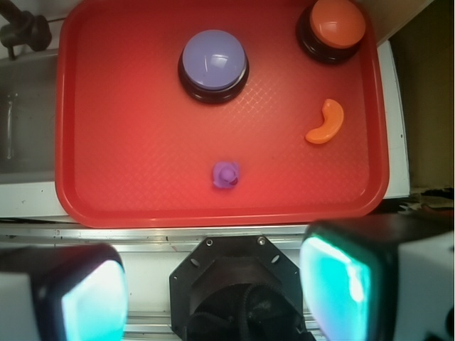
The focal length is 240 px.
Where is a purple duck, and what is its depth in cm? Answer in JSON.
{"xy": [226, 175], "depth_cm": 27.0}
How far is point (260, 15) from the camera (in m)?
0.30
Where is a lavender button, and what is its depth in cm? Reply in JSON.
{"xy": [214, 60], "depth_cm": 25.9}
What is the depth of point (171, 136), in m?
0.29
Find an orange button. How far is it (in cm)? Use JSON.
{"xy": [338, 23], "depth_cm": 26.3}
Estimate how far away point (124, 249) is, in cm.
28.5
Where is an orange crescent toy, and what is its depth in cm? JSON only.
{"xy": [326, 123], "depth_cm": 28.1}
